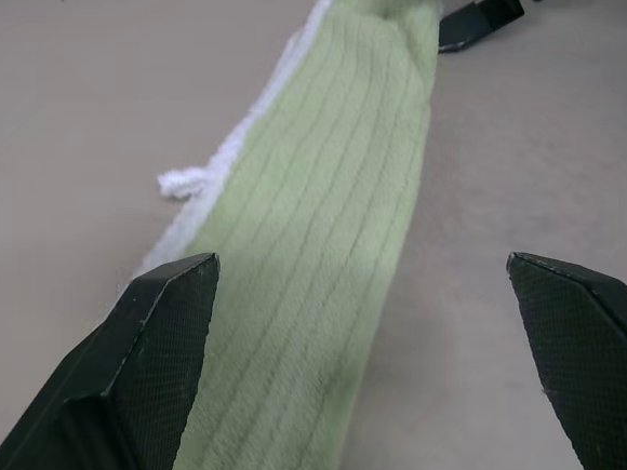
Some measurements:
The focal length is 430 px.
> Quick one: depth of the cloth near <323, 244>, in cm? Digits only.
18.8
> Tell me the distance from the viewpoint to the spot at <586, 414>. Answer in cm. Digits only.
7.2
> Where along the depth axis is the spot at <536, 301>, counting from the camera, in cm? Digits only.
9.0
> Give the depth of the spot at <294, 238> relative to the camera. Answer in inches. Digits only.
7.5
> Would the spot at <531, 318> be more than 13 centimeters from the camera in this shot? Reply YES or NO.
NO
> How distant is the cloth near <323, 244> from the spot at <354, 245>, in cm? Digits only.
1.3
